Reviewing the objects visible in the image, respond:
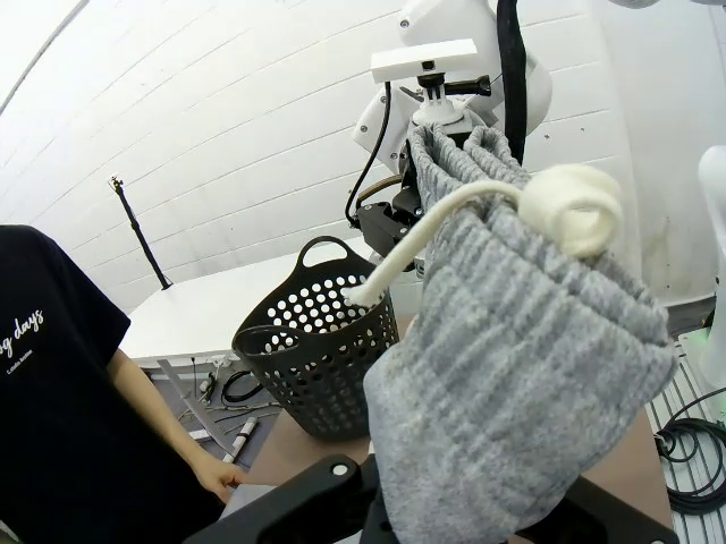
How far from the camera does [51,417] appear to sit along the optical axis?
15.44 inches

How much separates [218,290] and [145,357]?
386 mm

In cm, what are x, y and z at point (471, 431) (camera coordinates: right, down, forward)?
(2.0, 2.8, 6.9)

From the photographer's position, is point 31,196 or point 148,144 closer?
point 148,144

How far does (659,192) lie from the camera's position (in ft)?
4.66

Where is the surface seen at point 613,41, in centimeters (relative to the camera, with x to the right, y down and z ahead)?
(98.0, -92.4, 119.7)

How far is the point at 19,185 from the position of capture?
2.40 m

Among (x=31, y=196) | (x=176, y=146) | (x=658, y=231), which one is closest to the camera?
(x=658, y=231)

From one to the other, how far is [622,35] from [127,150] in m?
2.50

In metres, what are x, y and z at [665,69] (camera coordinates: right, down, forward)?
(1.218, -0.836, 1.167)

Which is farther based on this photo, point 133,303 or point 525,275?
point 133,303

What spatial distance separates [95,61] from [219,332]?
185.9 cm

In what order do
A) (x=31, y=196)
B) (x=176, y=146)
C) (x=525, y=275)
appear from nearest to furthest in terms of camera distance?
(x=525, y=275)
(x=176, y=146)
(x=31, y=196)

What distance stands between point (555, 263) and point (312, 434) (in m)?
0.59

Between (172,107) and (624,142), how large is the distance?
6.894 feet

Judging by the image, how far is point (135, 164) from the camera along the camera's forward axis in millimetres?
2034

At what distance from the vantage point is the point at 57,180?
2263 mm

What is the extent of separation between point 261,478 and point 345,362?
0.821ft

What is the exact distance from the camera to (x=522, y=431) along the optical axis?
0.206ft

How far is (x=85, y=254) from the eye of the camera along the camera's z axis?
255.1cm

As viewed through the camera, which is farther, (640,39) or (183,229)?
(183,229)

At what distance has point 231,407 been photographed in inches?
89.76

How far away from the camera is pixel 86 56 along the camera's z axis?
1.72 m
